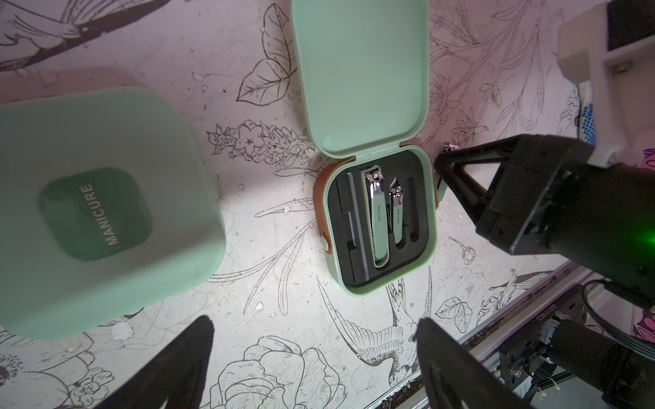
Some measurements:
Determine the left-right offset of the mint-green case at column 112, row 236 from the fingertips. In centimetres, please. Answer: Left 10.5 centimetres.
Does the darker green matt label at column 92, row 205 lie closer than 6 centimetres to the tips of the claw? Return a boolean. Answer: False
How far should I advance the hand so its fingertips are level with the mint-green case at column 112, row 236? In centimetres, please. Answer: 3.6 centimetres.
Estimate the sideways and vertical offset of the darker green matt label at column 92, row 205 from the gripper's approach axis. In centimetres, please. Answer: Left 11.2 centimetres; up 3.5 centimetres.
